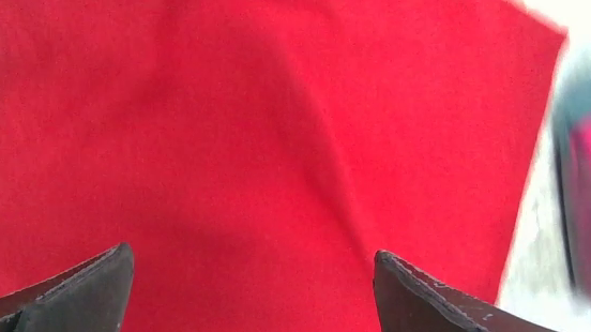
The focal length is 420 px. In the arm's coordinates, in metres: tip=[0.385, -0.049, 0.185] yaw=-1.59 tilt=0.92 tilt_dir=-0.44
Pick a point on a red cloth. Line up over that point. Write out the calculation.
Red cloth: at (263, 117)
Going straight down, the gripper lands at: (151, 217)
Error right in the picture ~ 0.086 m
Error up in the picture ~ 0.077 m
Picture right, in the arm's axes = (cos(yaw), sin(yaw)) = (cos(-1.59), sin(-1.59)) = (-0.019, -1.000)
Picture up, in the arm's axes = (-sin(yaw), cos(yaw)) = (1.000, -0.019)
Move = error right * picture right + error up * picture up = 0.086 * (-0.019, -1.000) + 0.077 * (1.000, -0.019) = (0.075, -0.087) m
New position = tip + move = (0.385, -0.049) + (0.075, -0.087) = (0.460, -0.136) m
Distance to move = sqrt(0.075**2 + (-0.087)**2) = 0.115 m
Lined up to begin with (within 0.02 m)? 0.115 >= 0.02, so no
